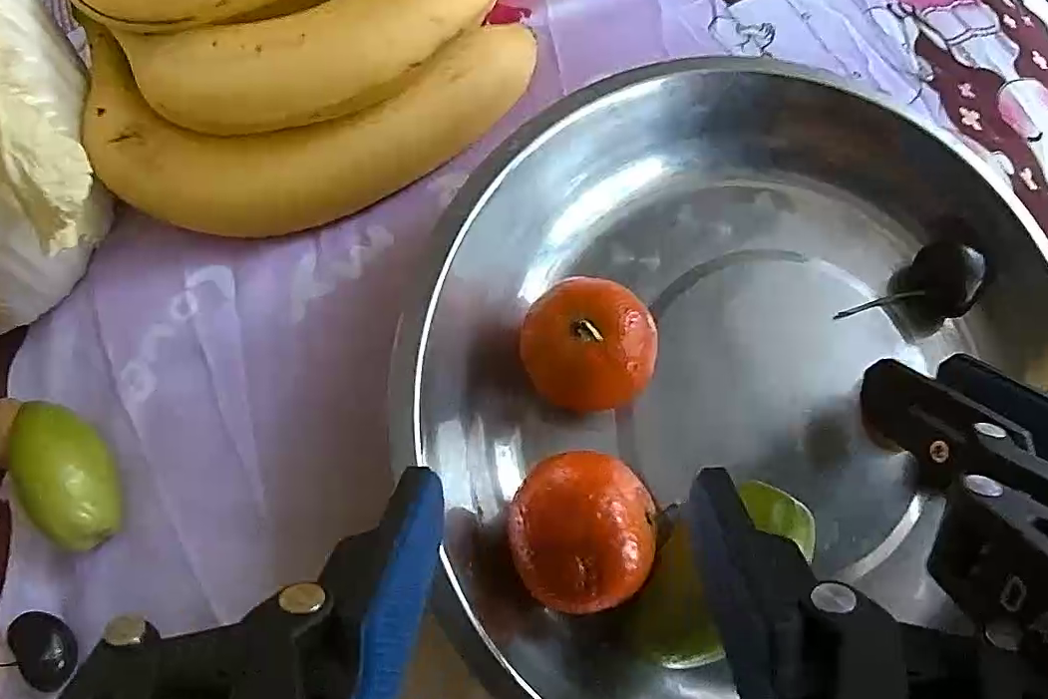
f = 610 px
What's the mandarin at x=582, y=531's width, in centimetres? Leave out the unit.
3.7
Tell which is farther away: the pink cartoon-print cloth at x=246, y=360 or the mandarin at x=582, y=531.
pink cartoon-print cloth
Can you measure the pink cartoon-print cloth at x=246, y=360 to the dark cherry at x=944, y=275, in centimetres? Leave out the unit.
24.1
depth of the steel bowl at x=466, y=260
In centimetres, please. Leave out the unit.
16.6
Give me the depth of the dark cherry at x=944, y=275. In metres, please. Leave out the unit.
0.188
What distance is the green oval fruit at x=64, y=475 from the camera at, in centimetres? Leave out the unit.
13.7
